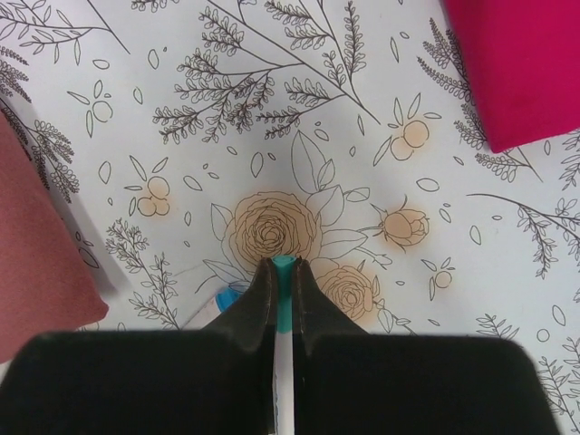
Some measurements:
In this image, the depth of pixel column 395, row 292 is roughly 15.6 cm.
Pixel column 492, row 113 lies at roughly 13.2 cm from the camera.
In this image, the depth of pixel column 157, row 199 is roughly 14.8 cm.
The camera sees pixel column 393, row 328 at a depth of 16.0 cm.
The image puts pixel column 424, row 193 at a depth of 14.7 cm.
